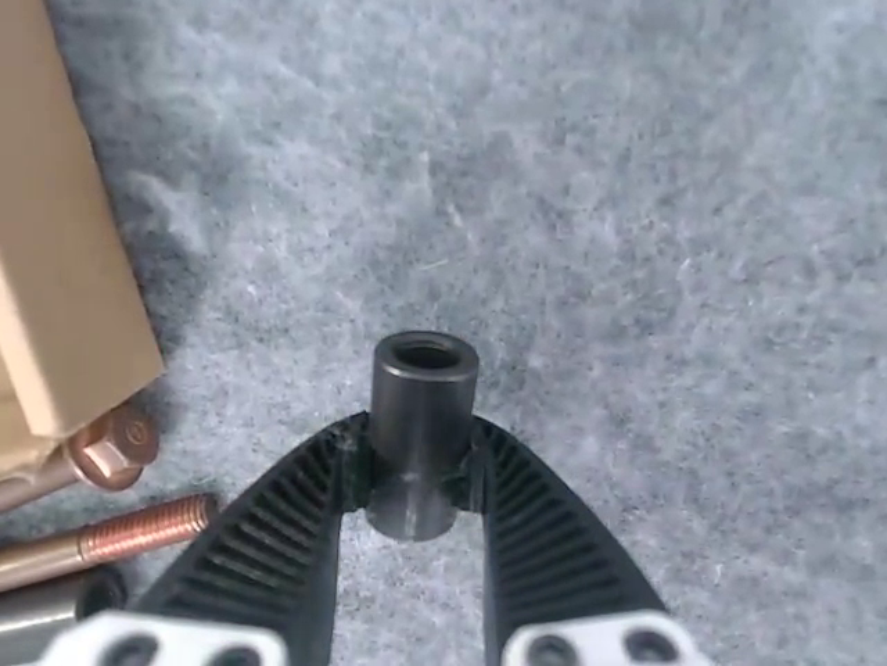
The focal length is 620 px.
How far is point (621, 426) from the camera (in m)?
0.141
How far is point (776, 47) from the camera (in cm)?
12.3
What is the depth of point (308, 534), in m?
0.093
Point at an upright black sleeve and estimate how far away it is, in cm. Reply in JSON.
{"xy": [423, 394], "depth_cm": 10.5}
